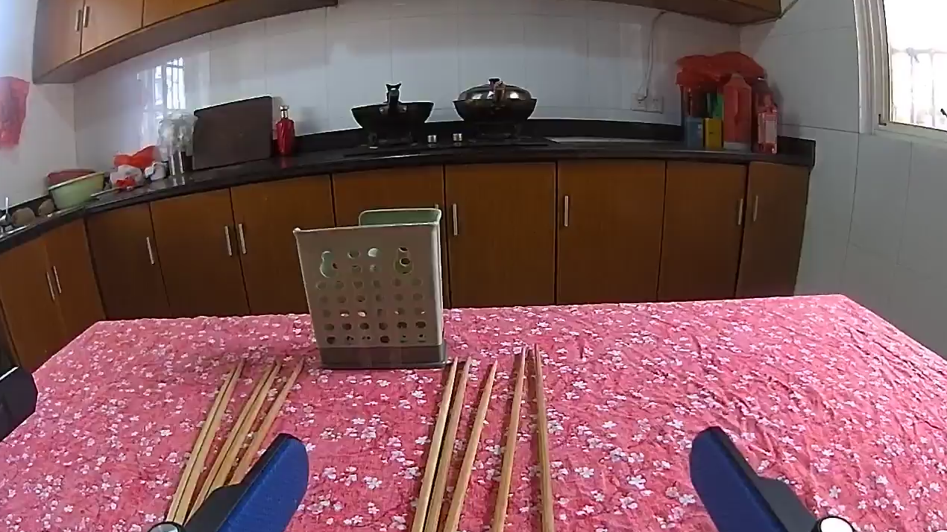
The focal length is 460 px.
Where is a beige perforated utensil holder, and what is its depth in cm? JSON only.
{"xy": [374, 278], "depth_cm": 40.7}
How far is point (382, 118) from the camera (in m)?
1.546
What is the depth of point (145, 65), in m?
1.587
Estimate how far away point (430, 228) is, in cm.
38.9
